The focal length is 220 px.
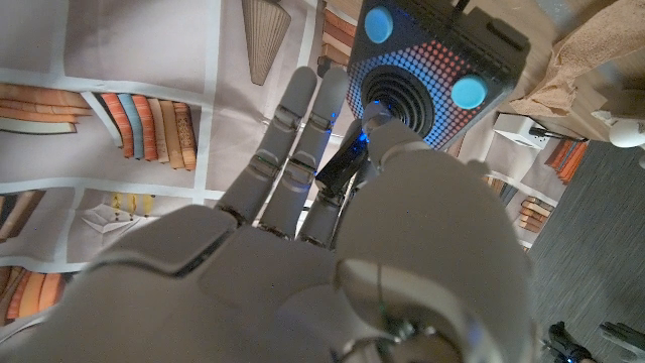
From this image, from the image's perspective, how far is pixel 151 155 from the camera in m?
0.39

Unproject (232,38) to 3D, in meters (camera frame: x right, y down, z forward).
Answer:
(-0.157, -0.232, 0.374)

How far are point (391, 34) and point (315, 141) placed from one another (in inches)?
2.52

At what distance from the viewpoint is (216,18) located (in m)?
0.35

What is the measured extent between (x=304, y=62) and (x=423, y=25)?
13.58 inches

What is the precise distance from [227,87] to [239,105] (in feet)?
0.11

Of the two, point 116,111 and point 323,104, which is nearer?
point 323,104

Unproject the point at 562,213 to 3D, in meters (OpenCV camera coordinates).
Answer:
(1.370, 0.129, 1.298)

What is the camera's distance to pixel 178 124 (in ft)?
1.27

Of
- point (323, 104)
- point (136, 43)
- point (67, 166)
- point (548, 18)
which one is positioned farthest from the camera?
point (67, 166)

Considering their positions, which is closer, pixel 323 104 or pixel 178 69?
pixel 323 104

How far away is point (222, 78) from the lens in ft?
1.31

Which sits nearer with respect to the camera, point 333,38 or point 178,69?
point 178,69

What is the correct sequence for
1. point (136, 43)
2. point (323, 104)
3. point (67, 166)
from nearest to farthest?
point (323, 104), point (136, 43), point (67, 166)

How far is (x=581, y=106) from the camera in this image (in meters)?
0.41

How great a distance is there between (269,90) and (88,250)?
41.3cm

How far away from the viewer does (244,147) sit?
1.419ft

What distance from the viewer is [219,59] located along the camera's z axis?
38.4 cm

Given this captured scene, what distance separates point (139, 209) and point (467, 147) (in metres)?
0.77

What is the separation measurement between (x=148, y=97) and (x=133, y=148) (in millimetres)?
85

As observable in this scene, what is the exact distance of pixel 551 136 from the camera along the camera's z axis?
59.9cm

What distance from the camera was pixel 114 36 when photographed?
32.4cm

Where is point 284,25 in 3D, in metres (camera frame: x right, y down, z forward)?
(-0.071, -0.258, 0.382)
